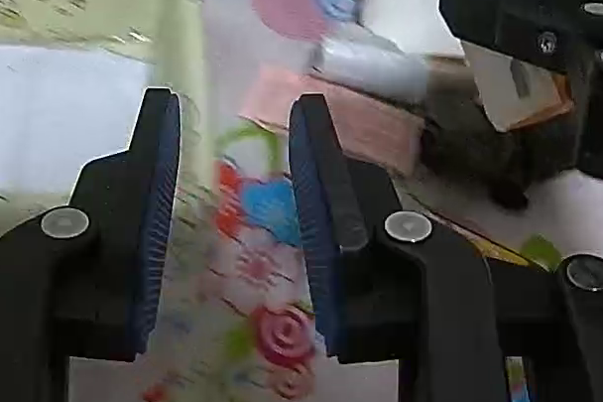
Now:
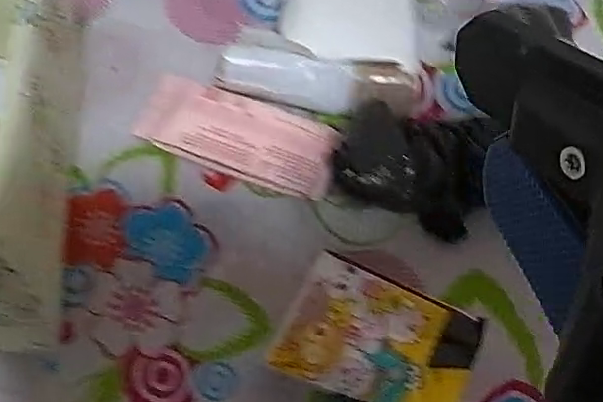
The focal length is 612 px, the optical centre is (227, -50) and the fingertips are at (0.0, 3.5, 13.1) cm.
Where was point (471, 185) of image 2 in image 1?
[535, 160]
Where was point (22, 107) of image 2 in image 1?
[203, 81]
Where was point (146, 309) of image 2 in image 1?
[268, 270]
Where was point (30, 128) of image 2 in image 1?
[208, 93]
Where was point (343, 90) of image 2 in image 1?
[423, 81]
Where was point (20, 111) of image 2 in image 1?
[203, 85]
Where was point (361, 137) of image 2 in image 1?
[447, 119]
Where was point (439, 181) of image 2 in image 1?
[511, 157]
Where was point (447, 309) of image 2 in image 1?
[528, 261]
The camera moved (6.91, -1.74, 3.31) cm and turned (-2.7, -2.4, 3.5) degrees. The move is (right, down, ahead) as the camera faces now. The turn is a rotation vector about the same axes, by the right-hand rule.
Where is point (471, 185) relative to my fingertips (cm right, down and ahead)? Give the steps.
In image 1: (535, 160)
Lens distortion: too large to triangulate
Estimated depth ≈ 24.2 cm
Right of the camera ≈ 10.9 cm
Down from the camera ≈ 10.4 cm
Offset = (right, down, depth) − fingertips = (10.9, 10.4, 24.2) − (0.0, 3.5, 13.1) = (10.9, 6.9, 11.1) cm
Between the fingers? no
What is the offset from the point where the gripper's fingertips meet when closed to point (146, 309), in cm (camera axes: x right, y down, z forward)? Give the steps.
In image 1: (268, 270)
Lens distortion: too large to triangulate
Estimated depth ≈ 21.6 cm
Right of the camera ≈ -3.3 cm
Down from the camera ≈ 14.5 cm
Offset = (right, down, depth) − fingertips = (-3.3, 14.5, 21.6) − (0.0, 3.5, 13.1) = (-3.3, 11.0, 8.5) cm
Between the fingers? no
